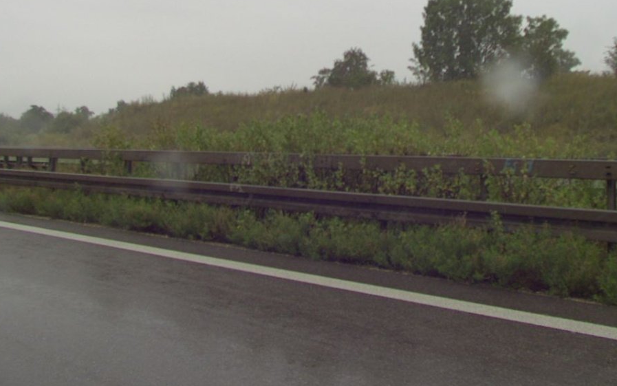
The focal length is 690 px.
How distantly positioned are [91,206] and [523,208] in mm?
7419

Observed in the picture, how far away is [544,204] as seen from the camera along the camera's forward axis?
7.66m

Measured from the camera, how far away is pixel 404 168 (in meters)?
7.77

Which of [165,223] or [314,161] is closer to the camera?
[314,161]

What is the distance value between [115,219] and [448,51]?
4852 centimetres

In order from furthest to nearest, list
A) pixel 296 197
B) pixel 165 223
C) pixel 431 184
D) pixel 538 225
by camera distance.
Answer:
pixel 165 223 → pixel 296 197 → pixel 431 184 → pixel 538 225

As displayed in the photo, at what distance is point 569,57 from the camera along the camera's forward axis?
194 ft

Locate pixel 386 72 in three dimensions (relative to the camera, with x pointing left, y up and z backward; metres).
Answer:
(-5.72, 8.59, -49.81)

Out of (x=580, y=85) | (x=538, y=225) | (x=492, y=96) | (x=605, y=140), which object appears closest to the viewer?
(x=538, y=225)

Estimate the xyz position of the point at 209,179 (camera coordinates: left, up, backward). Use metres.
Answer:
(1.55, 0.20, -10.81)

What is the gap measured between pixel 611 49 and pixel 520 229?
35.8 meters

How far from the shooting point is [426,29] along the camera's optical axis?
5705 centimetres

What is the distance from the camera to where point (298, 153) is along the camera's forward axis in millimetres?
9350

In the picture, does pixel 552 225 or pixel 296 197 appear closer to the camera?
pixel 552 225

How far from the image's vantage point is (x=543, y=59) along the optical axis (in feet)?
133

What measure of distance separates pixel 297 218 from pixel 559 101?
30.2m

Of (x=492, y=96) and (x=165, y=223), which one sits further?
(x=492, y=96)

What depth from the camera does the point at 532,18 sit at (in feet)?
203

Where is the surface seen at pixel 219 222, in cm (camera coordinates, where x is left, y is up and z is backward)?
(121, -39, -950)

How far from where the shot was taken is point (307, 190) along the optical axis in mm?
8637

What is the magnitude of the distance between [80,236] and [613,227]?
28.1ft

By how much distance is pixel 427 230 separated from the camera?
8247 mm

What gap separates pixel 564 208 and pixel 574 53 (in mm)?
56903
